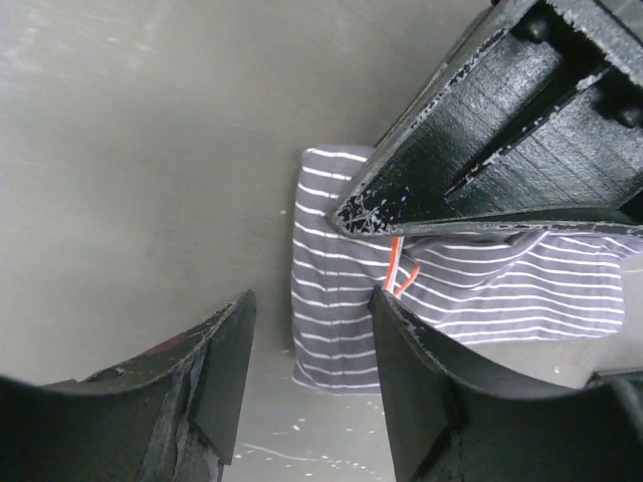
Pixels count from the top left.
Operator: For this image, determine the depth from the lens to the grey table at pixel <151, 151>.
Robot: 121 millimeters
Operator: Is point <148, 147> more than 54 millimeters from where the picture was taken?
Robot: yep
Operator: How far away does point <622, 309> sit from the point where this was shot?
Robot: 218 millimeters
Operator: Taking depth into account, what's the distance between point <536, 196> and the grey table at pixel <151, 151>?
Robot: 113 millimeters
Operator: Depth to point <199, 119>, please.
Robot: 124 millimeters
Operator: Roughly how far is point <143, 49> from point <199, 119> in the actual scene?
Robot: 24 millimeters
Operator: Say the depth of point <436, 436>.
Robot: 69 millimeters
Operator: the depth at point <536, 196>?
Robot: 106 millimeters
